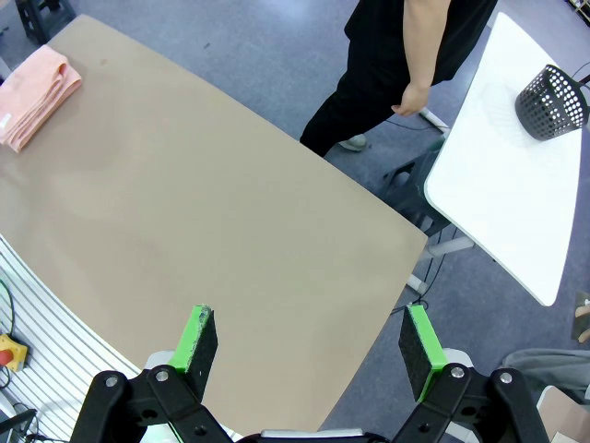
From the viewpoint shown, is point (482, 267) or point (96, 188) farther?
point (482, 267)

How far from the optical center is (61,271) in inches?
22.99

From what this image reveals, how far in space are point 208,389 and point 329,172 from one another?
21.12 inches

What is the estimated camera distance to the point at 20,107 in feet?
1.93

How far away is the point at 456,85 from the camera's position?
2.08 m

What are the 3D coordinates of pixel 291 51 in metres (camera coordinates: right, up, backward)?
(-0.027, 1.075, -1.844)

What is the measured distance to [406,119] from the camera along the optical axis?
6.264 ft

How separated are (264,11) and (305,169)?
1.76 meters

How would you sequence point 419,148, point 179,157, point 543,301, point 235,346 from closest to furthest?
point 235,346, point 179,157, point 543,301, point 419,148

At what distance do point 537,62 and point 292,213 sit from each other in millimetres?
1355

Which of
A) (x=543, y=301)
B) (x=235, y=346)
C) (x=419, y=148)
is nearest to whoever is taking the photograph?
(x=235, y=346)

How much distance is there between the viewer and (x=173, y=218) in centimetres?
65.7

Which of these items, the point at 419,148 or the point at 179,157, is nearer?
the point at 179,157

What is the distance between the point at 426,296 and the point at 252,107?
4.523ft

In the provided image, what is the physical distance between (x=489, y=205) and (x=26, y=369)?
1.36m

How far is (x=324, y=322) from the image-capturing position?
672 mm

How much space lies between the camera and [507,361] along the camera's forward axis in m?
1.64

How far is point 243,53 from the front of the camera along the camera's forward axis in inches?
70.00

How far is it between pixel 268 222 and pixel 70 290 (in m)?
0.46

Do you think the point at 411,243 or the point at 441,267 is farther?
the point at 441,267

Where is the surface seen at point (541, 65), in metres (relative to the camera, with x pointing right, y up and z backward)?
(1.110, 0.733, -1.081)

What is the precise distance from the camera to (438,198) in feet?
2.61

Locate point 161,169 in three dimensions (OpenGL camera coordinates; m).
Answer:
(-0.290, 0.125, -0.673)
